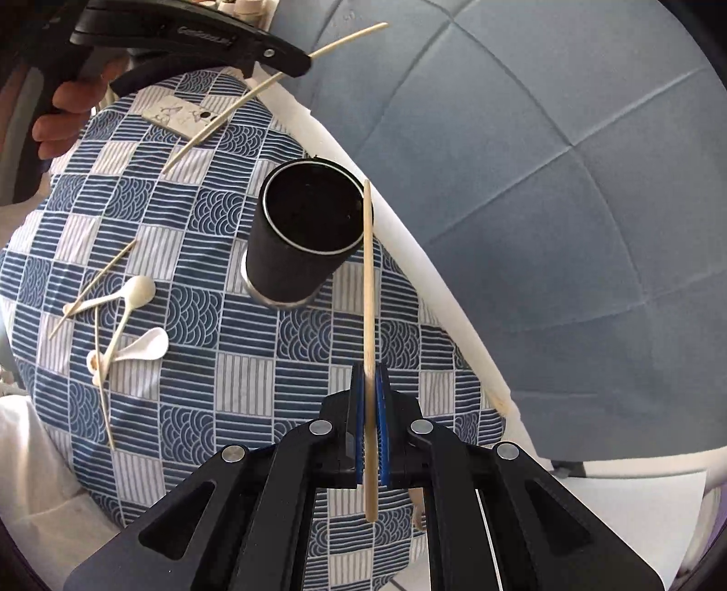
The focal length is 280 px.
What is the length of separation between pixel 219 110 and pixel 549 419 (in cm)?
86.0

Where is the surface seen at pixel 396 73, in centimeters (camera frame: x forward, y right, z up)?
(29.7, 4.5, 30.6)

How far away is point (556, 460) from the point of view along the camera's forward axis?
1.519ft

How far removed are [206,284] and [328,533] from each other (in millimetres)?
378

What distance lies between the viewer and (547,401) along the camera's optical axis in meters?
0.422

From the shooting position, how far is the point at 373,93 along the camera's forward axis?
1.130 ft

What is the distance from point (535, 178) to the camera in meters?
0.264

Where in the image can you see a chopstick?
(369, 327)

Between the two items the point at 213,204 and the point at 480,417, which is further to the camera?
the point at 480,417

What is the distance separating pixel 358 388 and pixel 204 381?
10.65 inches

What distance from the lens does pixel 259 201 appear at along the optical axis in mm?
210

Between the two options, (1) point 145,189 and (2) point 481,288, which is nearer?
(1) point 145,189

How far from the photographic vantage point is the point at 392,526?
328 mm

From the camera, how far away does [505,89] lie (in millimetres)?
222

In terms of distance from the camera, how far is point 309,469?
0.062m

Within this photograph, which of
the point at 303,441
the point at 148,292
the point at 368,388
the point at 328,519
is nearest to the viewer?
the point at 303,441

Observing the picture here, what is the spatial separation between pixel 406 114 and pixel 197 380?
17.33 inches

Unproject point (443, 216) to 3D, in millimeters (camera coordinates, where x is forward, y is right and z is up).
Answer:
(398, 120, 118)
